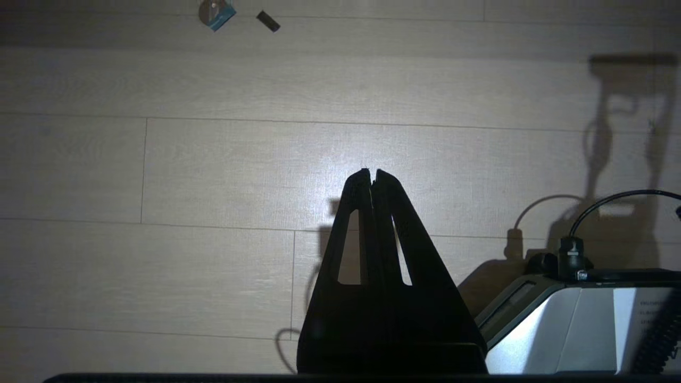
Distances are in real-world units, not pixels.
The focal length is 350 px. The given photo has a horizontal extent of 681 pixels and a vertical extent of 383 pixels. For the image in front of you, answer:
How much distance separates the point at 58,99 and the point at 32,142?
0.097m

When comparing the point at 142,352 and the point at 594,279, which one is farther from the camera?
the point at 142,352

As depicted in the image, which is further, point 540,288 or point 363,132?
point 363,132

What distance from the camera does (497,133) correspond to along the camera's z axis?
2.052ft

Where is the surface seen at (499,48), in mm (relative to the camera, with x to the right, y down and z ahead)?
(285, -267, 631)

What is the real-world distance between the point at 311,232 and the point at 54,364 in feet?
1.757

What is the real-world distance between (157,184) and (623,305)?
709 mm

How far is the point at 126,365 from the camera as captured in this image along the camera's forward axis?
0.628 meters

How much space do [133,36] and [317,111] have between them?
37.6cm

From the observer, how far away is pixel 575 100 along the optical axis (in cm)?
62.4

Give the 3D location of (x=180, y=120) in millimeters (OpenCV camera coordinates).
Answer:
(-299, -137, 640)

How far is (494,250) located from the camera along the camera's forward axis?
24.28 inches

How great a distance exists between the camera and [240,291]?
2.047 ft

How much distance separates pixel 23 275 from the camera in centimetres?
64.2

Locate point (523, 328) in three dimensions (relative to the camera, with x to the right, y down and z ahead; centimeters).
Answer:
(19.5, 14.5, 37.3)

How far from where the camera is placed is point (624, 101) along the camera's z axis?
62.1 centimetres

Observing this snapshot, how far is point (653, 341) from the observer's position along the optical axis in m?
0.365

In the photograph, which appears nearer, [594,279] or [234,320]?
[594,279]

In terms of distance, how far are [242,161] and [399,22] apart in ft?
1.261

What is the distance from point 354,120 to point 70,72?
0.544m

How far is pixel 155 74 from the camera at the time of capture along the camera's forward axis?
64.5cm
